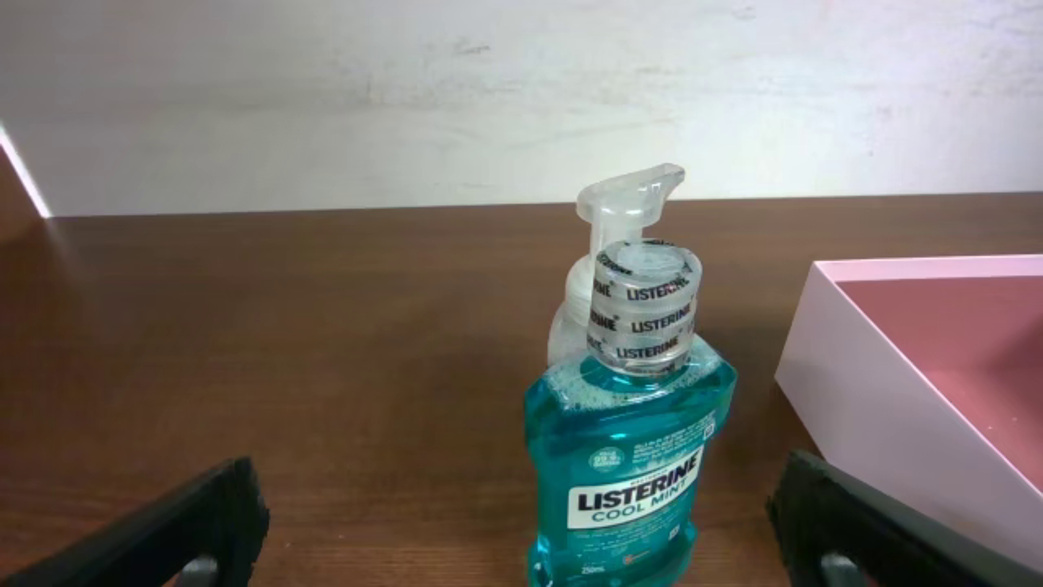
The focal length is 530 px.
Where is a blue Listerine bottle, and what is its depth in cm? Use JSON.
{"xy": [628, 401], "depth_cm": 16.5}
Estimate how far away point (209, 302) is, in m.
0.462
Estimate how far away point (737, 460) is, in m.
0.306
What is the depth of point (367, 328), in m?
0.425
